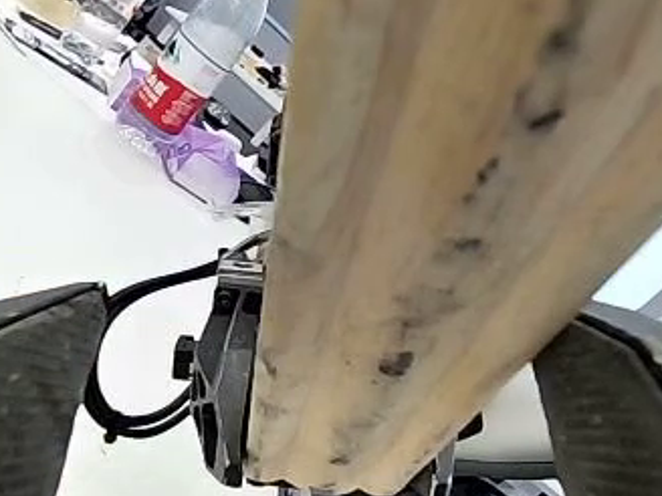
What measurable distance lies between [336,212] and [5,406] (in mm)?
44

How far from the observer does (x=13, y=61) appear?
2.536 feet

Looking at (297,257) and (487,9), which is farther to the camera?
(297,257)

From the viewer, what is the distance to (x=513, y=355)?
8.3 cm

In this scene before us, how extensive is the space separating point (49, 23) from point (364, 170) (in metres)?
1.12

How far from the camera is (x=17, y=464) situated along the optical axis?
0.234 feet

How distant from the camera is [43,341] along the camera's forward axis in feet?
0.26

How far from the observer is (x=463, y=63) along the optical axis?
4.9cm

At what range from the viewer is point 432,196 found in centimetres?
6.0

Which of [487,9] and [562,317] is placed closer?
[487,9]

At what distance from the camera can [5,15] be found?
872 mm

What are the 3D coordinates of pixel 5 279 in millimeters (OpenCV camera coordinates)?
(-238, 23, 445)

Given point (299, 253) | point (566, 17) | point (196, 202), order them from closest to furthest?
point (566, 17)
point (299, 253)
point (196, 202)

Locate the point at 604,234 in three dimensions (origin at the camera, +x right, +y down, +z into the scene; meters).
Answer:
(0.028, -0.001, 0.063)

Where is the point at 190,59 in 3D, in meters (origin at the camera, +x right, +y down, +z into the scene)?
(-0.190, -0.255, 0.839)

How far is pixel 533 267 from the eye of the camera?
6.7cm

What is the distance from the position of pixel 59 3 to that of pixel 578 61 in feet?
3.80

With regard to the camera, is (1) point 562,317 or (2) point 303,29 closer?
(2) point 303,29

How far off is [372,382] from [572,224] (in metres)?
0.04

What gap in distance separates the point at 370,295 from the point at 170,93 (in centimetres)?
84.3

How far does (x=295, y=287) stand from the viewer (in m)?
0.07

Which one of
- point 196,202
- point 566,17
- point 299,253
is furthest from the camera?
point 196,202

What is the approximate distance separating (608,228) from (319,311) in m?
0.04
